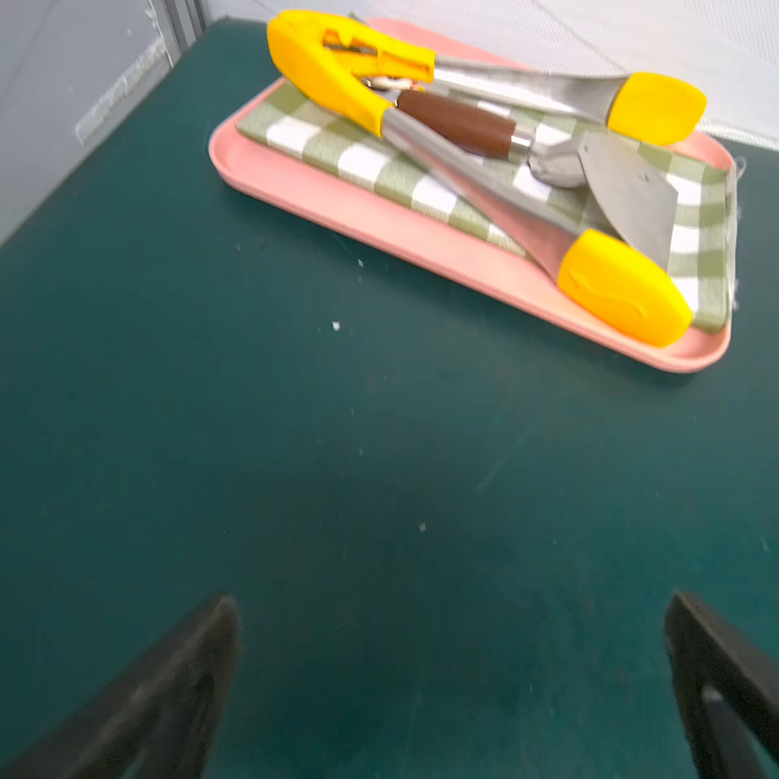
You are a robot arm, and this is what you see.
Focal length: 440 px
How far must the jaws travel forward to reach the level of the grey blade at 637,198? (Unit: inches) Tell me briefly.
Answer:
Around 8.3 inches forward.
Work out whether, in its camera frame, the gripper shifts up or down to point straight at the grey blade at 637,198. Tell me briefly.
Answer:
Shift up.
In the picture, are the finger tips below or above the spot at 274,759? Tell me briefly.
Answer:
In the picture, the finger tips are above the spot at 274,759.
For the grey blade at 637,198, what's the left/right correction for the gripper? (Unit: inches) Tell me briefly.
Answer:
Approximately 4.3 inches to the right.
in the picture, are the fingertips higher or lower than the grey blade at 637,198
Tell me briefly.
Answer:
The fingertips are lower in the picture.
